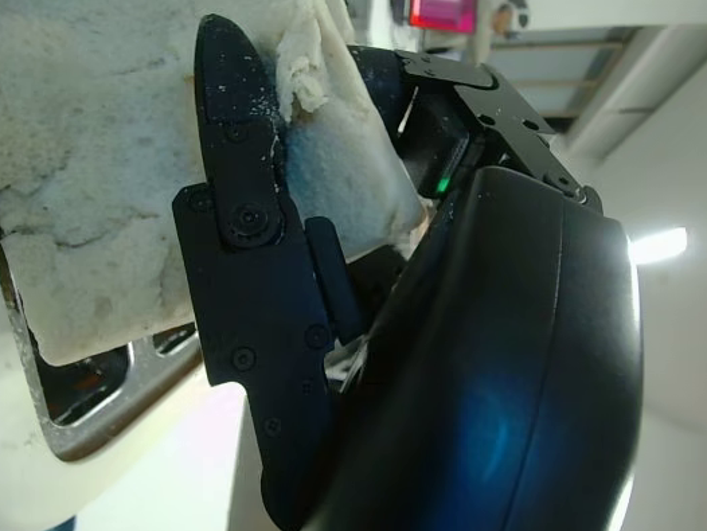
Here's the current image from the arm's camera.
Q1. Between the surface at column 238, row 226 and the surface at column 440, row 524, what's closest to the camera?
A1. the surface at column 440, row 524

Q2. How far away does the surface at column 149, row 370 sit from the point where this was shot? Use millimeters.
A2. 150 mm

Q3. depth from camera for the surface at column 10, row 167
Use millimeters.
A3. 92 mm

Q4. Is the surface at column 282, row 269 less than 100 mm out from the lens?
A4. yes

